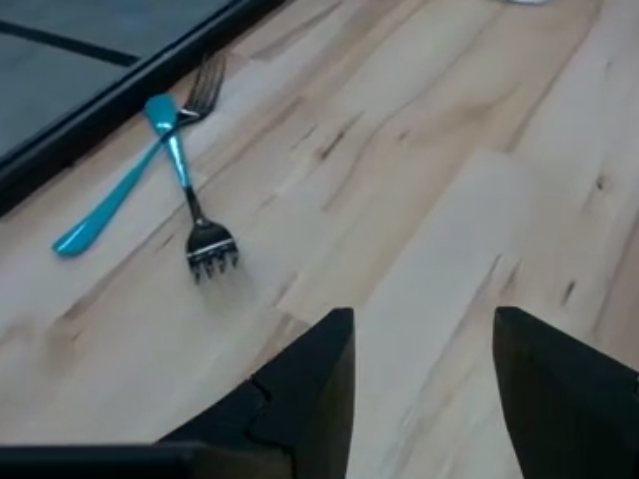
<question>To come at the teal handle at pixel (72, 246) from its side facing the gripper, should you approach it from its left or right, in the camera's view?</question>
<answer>right</answer>
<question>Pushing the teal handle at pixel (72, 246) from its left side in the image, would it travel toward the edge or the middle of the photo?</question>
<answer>the middle</answer>
